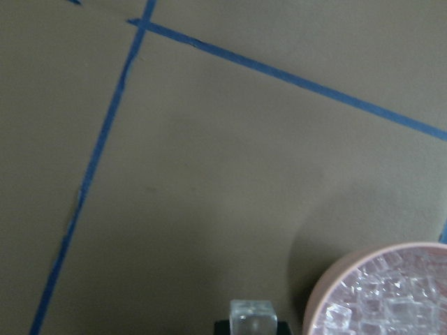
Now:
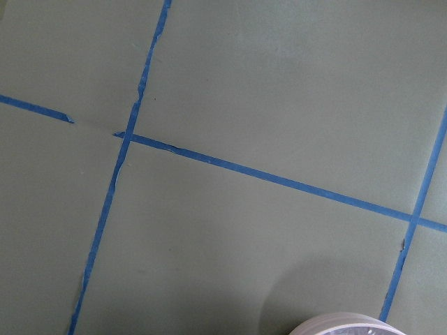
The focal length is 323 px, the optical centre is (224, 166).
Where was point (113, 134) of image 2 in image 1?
[126, 20]
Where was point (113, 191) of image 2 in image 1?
[122, 90]
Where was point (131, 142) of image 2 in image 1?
[147, 32]
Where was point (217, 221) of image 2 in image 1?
[244, 134]
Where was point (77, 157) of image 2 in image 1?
[82, 46]
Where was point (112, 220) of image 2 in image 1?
[119, 125]
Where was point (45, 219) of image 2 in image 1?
[38, 118]
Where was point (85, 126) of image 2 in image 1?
[94, 10]
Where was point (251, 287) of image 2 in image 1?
[279, 216]
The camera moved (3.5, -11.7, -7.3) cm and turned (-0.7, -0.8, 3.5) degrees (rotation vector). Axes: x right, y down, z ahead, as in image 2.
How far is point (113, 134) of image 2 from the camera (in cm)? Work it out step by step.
In image 1: (126, 20)
Lens distortion: small
Corrected for the turn = (126, 20) rotated by (0.7, 0.8, -3.5) degrees = (122, 22)
Shift in y = 22 - 134 = -112 px
Pixels from centre = 22 - 166 = -144 px
Depth = (focal length × move down - pixels from centre × move ahead) / shift = (323 × (-11.7) - (-144) × (-7.3)) / (-112) = (-3779.1 - 1051.2) / (-112) = -4830.3 / (-112) = 43.1 cm
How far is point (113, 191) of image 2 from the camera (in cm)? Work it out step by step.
In image 1: (122, 90)
Lens distortion: small
Corrected for the turn = (122, 90) rotated by (0.7, 0.8, -3.5) degrees = (122, 92)
Shift in y = 92 - 191 = -99 px
Pixels from centre = 92 - 166 = -74 px
Depth = (focal length × move down - pixels from centre × move ahead) / shift = (323 × (-11.7) - (-74) × (-7.3)) / (-99) = (-3779.1 - 540.2) / (-99) = -4319.3 / (-99) = 43.6 cm
